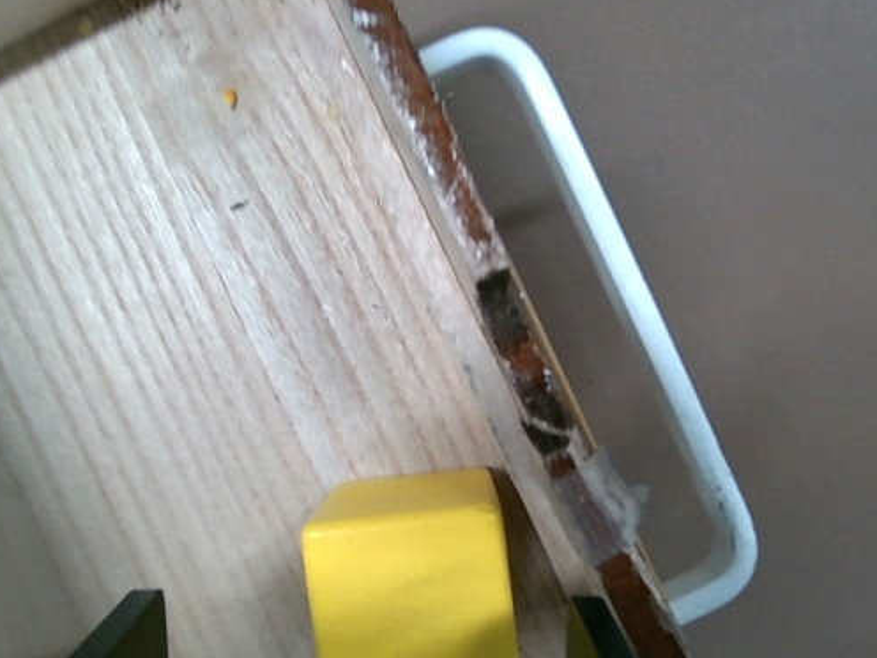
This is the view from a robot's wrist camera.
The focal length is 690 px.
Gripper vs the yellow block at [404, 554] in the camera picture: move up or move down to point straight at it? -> Up
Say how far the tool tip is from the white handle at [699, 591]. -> 3.5 in
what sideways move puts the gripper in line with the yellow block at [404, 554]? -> 0.3 in right
